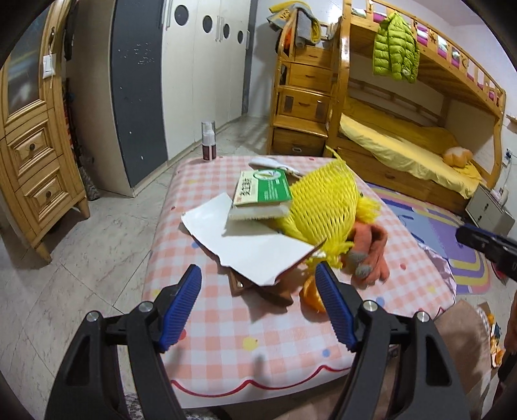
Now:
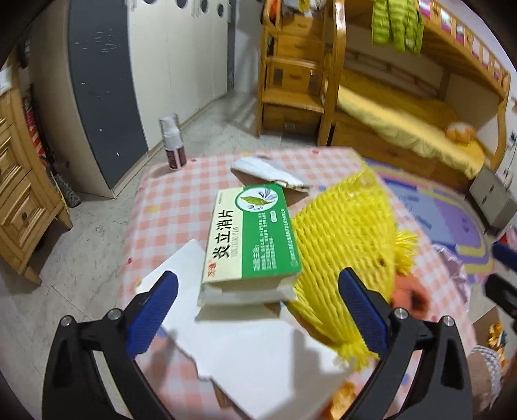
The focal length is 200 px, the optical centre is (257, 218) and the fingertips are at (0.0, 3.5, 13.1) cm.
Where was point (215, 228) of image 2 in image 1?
[240, 185]
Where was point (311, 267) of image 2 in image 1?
[300, 209]
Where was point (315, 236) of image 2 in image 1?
[303, 193]
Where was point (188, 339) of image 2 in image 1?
[215, 244]
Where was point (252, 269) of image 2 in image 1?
[263, 198]
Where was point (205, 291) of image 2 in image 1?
[233, 210]
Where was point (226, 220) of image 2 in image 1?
[248, 182]
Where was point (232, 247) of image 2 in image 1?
[251, 191]
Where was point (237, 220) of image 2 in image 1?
[254, 182]
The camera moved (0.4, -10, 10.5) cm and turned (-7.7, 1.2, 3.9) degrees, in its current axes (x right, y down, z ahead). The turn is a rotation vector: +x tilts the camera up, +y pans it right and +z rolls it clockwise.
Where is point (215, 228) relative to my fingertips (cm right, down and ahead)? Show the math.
Match in image 1: (240, 185)
Lens distortion: small
Without the rotation = (240, 185) rotated by (7.7, -1.2, -3.9) degrees = (232, 158)
Shift in y = 158 − 228 = -70 px
Pixels from centre = 158 − 218 = -60 px
Depth = (focal length × move down − pixels from centre × move ahead) ÷ shift = (200 × (-10) − (-60) × 10.5) ÷ (-70) = (-2000 − (-630)) ÷ (-70) = -1370 ÷ (-70) = 19.6 cm
Right of the camera = (x − centre x) × depth ÷ focal length = (215 − 257) × 19.6 ÷ 200 = -4.1 cm
Down from the camera = (y − centre y) × depth ÷ focal length = (228 − 218) × 19.6 ÷ 200 = 1.0 cm
Offset = (right, down, depth) − fingertips = (-4.1, 1.0, 19.6) − (0.0, 3.5, 13.1) = (-4.1, -2.5, 6.5) cm
Between the fingers? no
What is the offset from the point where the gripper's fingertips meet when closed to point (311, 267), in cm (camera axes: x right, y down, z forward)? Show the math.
Match in image 1: (300, 209)
Lens distortion: small
Without the rotation = (300, 209) rotated by (7.7, -1.2, -3.9) degrees = (295, 179)
Shift in y = 179 − 267 = -88 px
Pixels from centre = 179 − 218 = -39 px
Depth = (focal length × move down − pixels from centre × move ahead) ÷ shift = (200 × (-10) − (-39) × 10.5) ÷ (-88) = (-2000 − (-409.5)) ÷ (-88) = -1590.5 ÷ (-88) = 18.1 cm
Right of the camera ≈ 5.1 cm
Down from the camera ≈ 4.7 cm
Offset = (right, down, depth) − fingertips = (5.1, 4.7, 18.1) − (0.0, 3.5, 13.1) = (5.1, 1.2, 5.0) cm
Between the fingers? no
